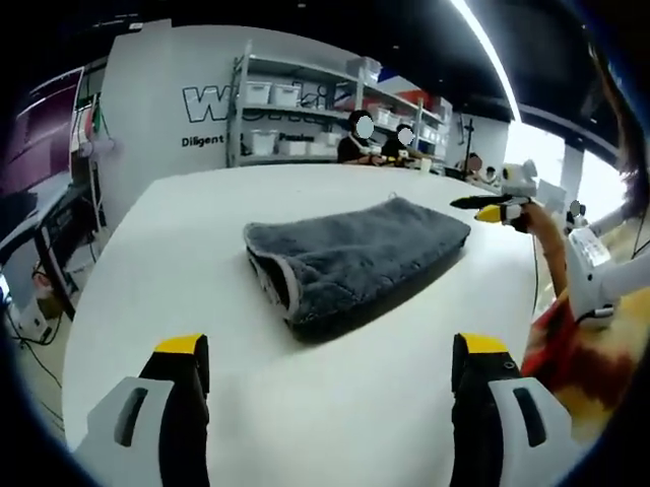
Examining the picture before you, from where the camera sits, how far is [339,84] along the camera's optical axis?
2584 mm

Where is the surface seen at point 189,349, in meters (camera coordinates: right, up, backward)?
(-0.067, -0.051, -0.078)

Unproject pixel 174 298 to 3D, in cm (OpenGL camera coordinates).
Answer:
(-16.4, -5.8, -17.9)

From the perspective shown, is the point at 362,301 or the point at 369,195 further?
the point at 369,195

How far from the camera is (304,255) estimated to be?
0.653 feet

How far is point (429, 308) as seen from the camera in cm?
20.7

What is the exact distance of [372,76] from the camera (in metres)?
2.351

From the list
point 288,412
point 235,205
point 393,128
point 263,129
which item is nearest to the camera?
point 288,412

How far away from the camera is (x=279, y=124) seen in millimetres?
2542

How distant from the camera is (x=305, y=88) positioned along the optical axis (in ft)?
8.183

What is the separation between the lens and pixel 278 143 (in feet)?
8.127

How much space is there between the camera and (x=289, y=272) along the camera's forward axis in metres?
0.161

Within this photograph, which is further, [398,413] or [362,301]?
[362,301]

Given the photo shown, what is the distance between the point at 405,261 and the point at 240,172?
0.816 metres

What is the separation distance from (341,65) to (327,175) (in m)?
3.126

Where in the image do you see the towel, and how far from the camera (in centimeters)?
(356, 263), 20.2 centimeters

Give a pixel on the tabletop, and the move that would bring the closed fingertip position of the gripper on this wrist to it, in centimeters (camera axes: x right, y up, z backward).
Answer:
(152, 274), offset (-22.1, 1.1, -7.9)

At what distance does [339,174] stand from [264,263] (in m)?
0.807

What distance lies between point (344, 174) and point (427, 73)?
444.5 centimetres
